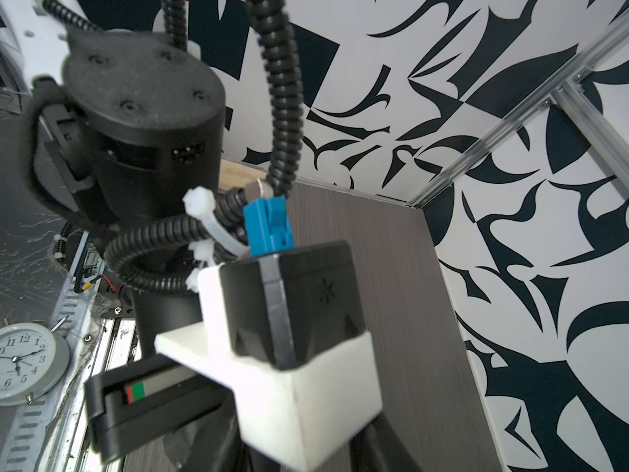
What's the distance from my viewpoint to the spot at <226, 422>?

That's 0.069 meters.

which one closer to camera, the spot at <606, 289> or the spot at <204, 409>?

The spot at <204, 409>.

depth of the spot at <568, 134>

Maybe 0.592 meters.

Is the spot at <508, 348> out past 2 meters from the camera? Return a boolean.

False

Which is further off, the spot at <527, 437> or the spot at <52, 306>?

It's the spot at <527, 437>.

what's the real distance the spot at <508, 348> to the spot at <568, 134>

Close to 0.456 meters.

